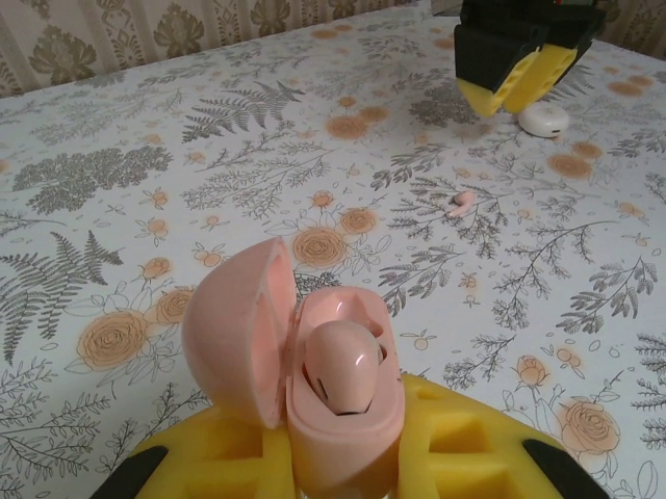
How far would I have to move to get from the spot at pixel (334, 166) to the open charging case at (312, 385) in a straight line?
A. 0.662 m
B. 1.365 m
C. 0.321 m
C.
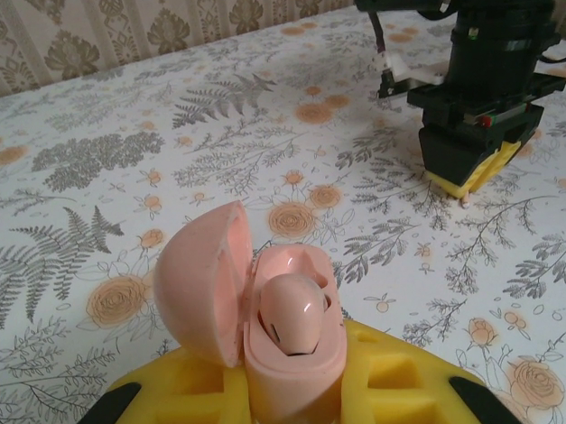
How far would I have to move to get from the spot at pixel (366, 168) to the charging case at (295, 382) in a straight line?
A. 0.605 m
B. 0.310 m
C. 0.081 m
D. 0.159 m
B.
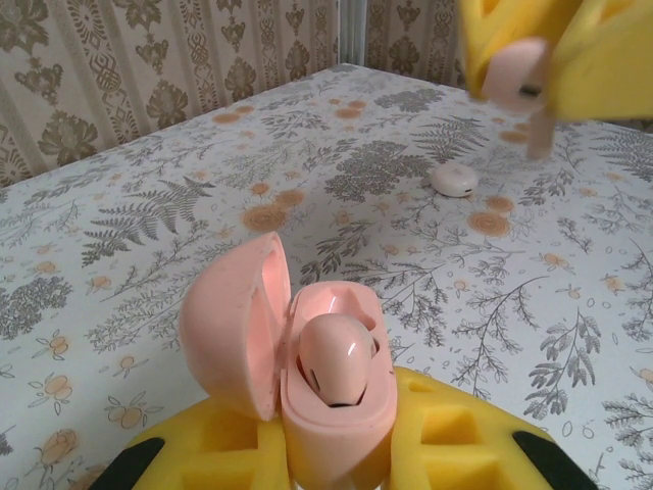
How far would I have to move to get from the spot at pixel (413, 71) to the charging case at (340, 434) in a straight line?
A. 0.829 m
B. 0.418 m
A.
